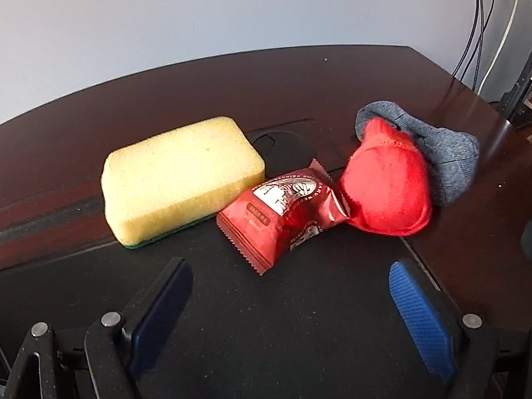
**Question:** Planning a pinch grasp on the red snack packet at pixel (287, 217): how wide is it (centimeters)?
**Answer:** 4.0

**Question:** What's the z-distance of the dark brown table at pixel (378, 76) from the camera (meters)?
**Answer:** 0.353

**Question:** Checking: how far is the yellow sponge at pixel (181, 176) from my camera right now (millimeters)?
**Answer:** 159

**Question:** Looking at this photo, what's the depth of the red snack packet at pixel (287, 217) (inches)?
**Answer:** 5.8

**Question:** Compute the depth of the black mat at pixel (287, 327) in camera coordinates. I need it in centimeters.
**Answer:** 13.6

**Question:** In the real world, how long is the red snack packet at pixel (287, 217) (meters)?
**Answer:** 0.067

